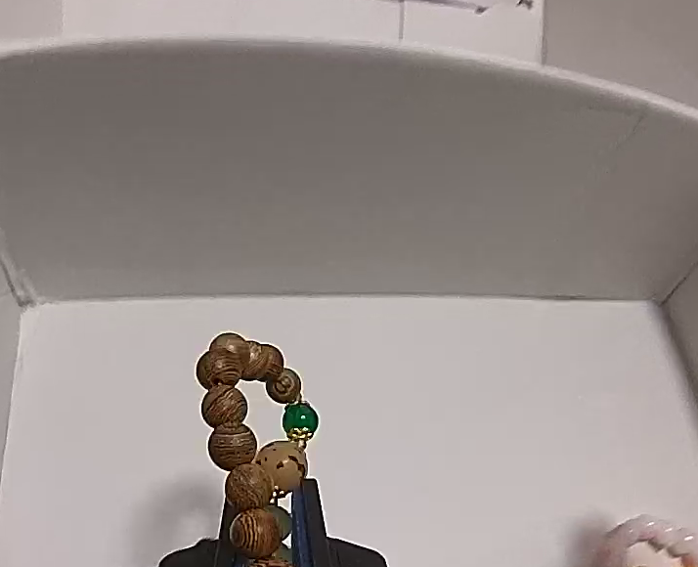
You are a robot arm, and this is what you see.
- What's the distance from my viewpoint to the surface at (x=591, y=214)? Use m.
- 0.245 m
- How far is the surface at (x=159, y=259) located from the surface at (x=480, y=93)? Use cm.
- 13.3 cm
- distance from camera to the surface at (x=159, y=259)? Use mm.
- 224 mm
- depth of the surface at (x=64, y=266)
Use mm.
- 214 mm
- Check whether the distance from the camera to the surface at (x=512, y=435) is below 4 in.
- no
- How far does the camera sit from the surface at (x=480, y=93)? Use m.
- 0.189 m
